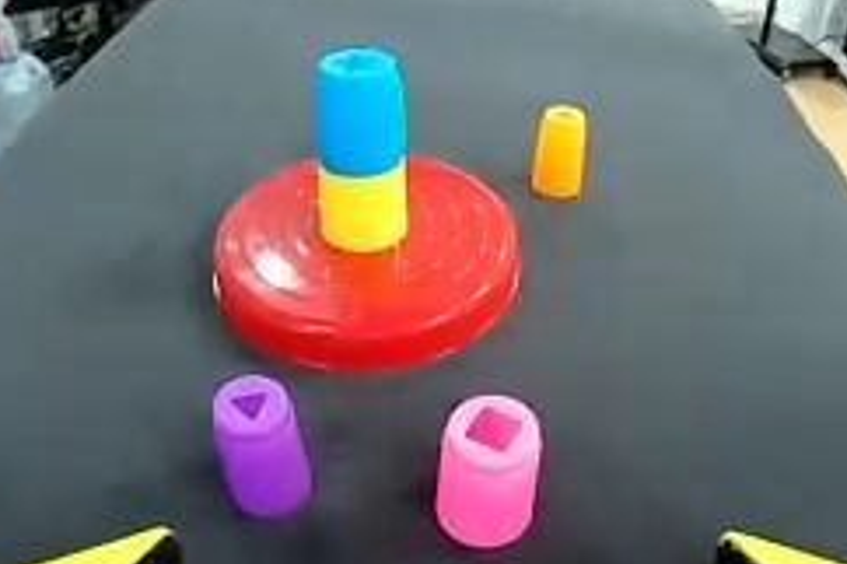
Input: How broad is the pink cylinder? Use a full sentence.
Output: A gripper closing on the pink cylinder needs an opening of about 3.8 centimetres.
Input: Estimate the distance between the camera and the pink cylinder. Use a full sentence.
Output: Along the camera's viewing axis, the pink cylinder is 25.8 centimetres out.
